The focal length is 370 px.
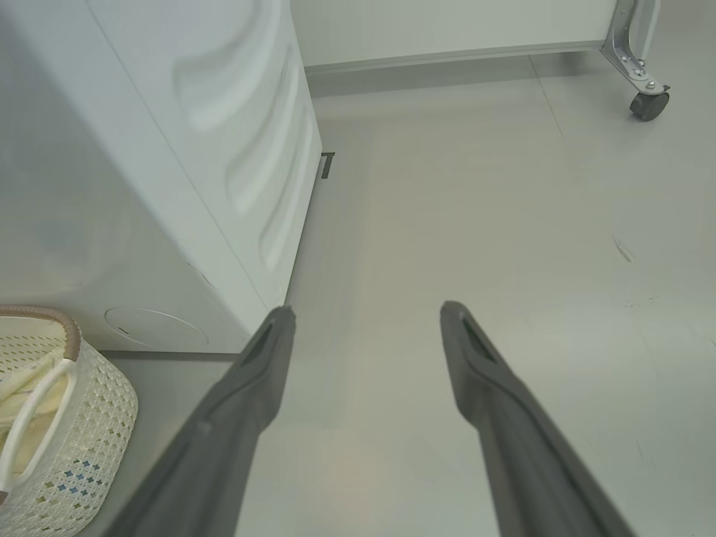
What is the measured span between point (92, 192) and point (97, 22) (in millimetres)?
98

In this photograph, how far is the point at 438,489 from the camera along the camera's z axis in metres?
0.345

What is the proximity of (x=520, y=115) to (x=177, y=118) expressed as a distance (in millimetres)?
637

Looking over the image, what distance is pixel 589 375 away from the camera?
387 millimetres

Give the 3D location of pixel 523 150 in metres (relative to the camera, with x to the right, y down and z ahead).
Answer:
(0.287, -0.205, 0.633)

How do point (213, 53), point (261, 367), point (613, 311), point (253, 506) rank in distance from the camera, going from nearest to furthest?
1. point (261, 367)
2. point (213, 53)
3. point (253, 506)
4. point (613, 311)

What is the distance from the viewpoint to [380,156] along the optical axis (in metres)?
0.678

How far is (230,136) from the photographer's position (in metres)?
0.345

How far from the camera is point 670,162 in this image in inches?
22.08

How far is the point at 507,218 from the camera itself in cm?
54.1

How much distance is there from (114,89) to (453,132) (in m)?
0.598

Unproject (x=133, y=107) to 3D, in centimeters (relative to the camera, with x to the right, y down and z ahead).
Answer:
(-13.9, -10.0, 23.1)

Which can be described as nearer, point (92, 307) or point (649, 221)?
point (92, 307)

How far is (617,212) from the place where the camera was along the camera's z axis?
20.32 inches

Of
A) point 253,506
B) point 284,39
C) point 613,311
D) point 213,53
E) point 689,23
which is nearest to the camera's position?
point 213,53

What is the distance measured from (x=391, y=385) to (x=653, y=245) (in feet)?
1.289

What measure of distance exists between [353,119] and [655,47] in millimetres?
698

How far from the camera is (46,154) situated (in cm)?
21.5

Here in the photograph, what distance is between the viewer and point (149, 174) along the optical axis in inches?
9.67

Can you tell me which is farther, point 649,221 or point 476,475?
point 649,221

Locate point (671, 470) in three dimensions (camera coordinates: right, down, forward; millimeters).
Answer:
(287, 186, 321)

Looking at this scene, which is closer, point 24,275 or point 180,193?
point 180,193
